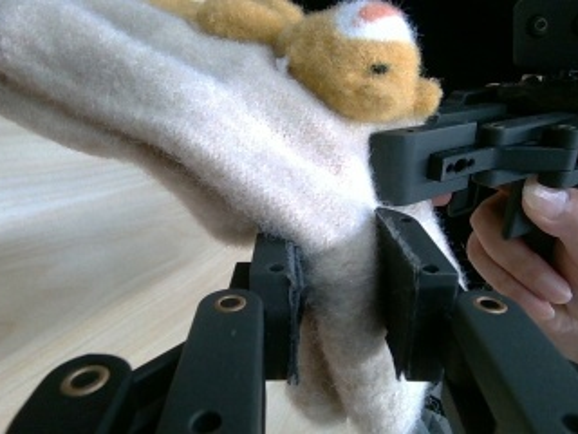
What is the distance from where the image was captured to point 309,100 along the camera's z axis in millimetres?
117

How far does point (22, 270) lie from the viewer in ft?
0.73

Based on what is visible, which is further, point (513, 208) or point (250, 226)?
point (513, 208)

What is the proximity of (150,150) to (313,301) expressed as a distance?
0.172 ft

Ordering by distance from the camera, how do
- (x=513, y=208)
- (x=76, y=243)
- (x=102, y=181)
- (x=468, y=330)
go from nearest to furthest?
(x=468, y=330) → (x=513, y=208) → (x=76, y=243) → (x=102, y=181)

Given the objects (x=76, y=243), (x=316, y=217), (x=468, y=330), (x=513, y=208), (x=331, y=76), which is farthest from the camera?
(x=76, y=243)

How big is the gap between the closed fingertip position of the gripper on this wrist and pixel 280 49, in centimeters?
6.3

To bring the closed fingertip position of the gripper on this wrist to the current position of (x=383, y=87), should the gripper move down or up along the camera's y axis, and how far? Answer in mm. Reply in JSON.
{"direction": "up", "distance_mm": 46}

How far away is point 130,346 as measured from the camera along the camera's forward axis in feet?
0.80

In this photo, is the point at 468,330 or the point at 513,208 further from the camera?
the point at 513,208

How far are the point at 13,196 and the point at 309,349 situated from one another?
222 millimetres

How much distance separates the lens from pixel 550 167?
13.3 cm

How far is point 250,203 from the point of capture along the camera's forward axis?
0.09m

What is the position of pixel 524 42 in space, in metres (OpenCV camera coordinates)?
(0.112, -0.083, 0.181)

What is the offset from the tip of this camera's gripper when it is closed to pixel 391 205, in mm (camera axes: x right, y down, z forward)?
(20, -11, 16)

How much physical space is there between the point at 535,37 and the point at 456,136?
0.303ft

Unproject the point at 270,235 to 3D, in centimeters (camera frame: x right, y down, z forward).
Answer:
(-0.4, 0.5, 9.4)

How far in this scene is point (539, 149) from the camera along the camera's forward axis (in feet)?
0.43

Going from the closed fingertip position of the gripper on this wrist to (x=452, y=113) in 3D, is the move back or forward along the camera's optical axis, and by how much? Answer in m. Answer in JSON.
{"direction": "forward", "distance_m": 0.035}

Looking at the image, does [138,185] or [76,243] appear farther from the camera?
[138,185]

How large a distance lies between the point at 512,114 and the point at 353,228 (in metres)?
0.12

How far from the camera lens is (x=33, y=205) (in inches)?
9.50

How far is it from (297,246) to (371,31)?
0.223 ft

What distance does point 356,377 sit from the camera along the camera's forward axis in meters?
0.09

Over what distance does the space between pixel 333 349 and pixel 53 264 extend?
206 mm

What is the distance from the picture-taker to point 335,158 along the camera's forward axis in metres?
0.10

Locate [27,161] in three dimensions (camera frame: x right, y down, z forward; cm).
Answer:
(-16.4, -3.5, 25.1)
